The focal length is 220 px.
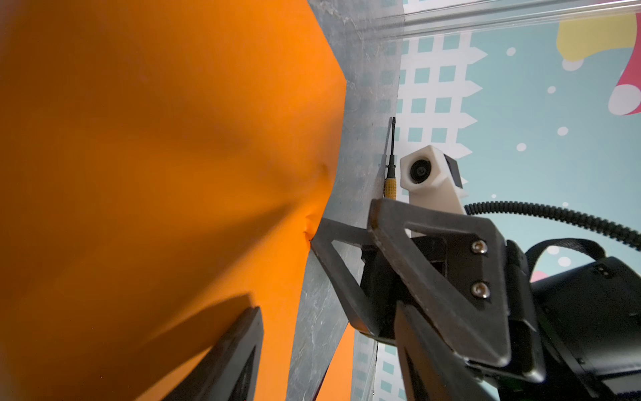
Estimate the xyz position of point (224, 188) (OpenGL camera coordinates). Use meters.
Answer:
(-0.033, 0.002, -0.075)

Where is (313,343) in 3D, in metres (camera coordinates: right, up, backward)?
(-0.008, -0.106, -0.171)

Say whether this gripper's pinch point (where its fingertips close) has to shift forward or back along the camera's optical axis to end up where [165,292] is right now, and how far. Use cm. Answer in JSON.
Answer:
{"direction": "back", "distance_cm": 3.4}

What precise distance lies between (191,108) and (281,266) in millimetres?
79

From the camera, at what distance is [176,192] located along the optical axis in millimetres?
60

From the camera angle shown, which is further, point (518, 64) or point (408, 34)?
point (408, 34)

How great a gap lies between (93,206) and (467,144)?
0.577m

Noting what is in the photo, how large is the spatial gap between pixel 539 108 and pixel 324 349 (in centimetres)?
55.3

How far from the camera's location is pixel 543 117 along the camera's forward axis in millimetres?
430

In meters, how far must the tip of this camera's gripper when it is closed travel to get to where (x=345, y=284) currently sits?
0.056

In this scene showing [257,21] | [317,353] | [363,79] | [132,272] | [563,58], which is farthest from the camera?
[563,58]

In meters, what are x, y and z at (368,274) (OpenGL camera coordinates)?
(0.034, -0.056, -0.170)

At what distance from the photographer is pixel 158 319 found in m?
0.060

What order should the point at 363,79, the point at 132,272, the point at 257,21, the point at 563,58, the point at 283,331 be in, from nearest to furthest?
the point at 132,272 < the point at 257,21 < the point at 283,331 < the point at 363,79 < the point at 563,58

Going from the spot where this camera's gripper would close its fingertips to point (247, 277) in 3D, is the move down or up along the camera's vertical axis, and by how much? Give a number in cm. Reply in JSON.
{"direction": "up", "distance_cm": 1.9}

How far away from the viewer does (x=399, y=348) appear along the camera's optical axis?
0.097 meters

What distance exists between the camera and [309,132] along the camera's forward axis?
0.125 m

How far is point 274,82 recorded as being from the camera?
0.092 m

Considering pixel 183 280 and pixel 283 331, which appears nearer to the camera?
pixel 183 280

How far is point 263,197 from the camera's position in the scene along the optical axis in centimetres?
9.5

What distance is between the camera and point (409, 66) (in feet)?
1.679

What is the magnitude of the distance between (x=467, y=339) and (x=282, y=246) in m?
0.099

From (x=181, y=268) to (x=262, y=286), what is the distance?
0.043 metres

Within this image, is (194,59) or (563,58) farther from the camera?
(563,58)

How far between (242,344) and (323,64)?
0.134 meters

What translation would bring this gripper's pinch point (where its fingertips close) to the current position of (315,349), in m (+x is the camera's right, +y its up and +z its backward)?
(-0.007, -0.064, -0.081)

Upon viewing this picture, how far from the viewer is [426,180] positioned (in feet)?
0.640
